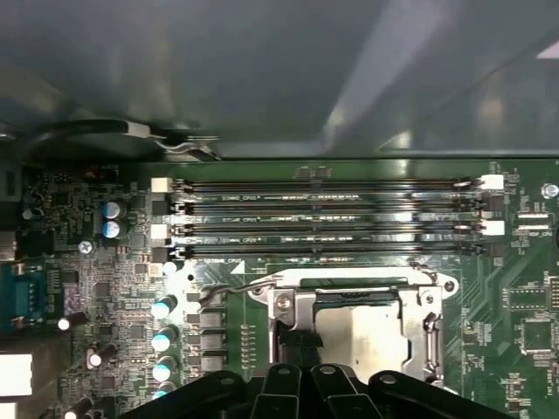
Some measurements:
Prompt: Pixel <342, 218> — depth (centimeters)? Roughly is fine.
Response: ~17 cm

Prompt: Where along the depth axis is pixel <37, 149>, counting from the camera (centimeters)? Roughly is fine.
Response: ~11 cm

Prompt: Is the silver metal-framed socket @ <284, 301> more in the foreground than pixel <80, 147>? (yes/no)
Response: no

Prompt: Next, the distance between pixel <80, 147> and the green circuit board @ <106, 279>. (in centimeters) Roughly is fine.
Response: ~7 cm

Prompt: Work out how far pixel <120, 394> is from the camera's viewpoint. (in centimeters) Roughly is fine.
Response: ~17 cm

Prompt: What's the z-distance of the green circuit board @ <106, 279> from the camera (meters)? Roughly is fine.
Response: ~0.17 m

